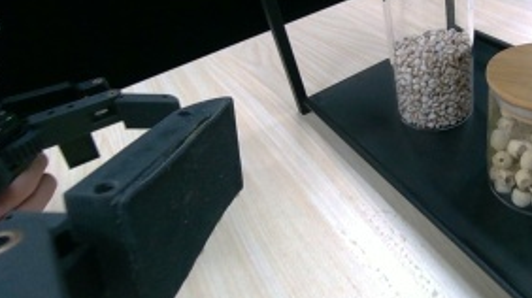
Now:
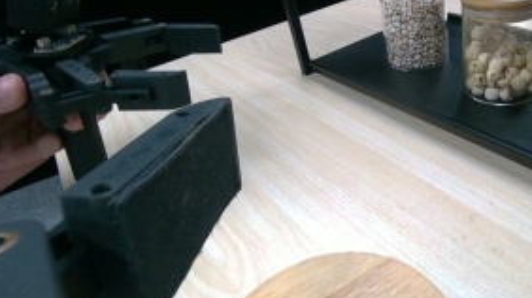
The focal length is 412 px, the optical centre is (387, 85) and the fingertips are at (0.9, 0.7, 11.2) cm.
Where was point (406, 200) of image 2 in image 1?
out of view
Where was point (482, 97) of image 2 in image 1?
[507, 199]
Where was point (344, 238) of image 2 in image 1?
out of view
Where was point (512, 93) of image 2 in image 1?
out of view
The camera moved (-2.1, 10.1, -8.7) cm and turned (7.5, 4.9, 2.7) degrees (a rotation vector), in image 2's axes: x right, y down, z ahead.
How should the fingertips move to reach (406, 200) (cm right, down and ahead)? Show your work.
Match in image 1: out of view, so can't triangulate
Depth: about 27.5 cm
Right of the camera = (x - centre x) * depth / focal length = (406 - 387) * 27.5 / 412 = 1.3 cm
Down from the camera = (y - centre y) * depth / focal length = (200 - 85) * 27.5 / 412 = 7.7 cm
Offset = (right, down, depth) - fingertips = (1.3, 7.7, 27.5) - (0.9, 0.7, 11.2) = (0.4, 7.0, 16.3) cm
Is that point where the fingertips would close? no
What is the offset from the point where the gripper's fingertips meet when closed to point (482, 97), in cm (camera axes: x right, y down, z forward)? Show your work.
Match in image 1: (507, 199)
Lens distortion: small
Without the rotation = (507, 199) rotated by (-7.5, -4.9, -2.7) degrees = (481, 251)
Disparity in y = 251 - 97 = 154 px
Pixels from centre = 251 - 85 = 166 px
Depth = (focal length * move down - pixels from centre * move ahead) / disparity = (412 * 10.1 - 166 * (-8.7)) / 154 = (4161.2 - (-1444.2)) / 154 = 5605.4 / 154 = 36.4 cm
Right of the camera = (x - centre x) * depth / focal length = (482 - 387) * 36.4 / 412 = 8.4 cm
Down from the camera = (y - centre y) * depth / focal length = (97 - 85) * 36.4 / 412 = 1.1 cm
Offset = (right, down, depth) - fingertips = (8.4, 1.1, 36.4) - (0.9, 0.7, 11.2) = (7.5, 0.4, 25.2) cm
Is that point where the fingertips would close? no
